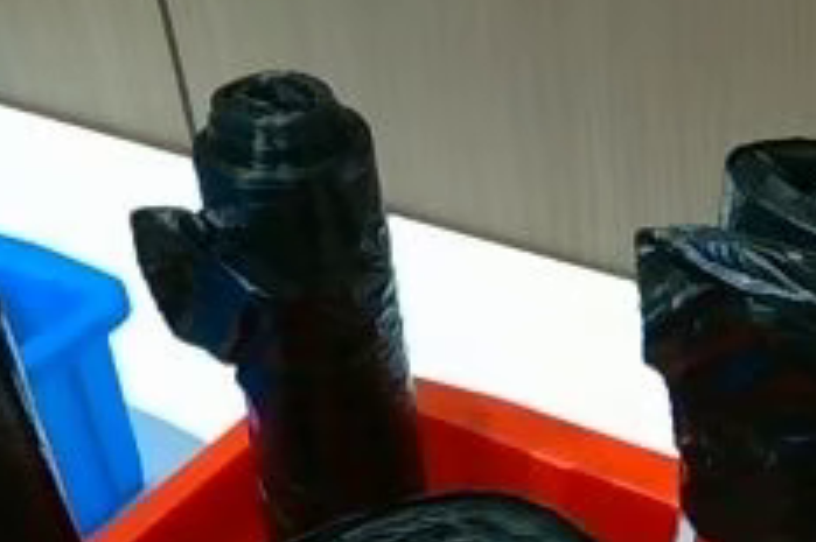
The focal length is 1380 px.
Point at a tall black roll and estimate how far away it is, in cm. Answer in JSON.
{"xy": [274, 277], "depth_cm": 28.6}
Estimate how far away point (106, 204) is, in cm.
62.3
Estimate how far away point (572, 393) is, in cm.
47.0
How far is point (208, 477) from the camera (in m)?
0.330
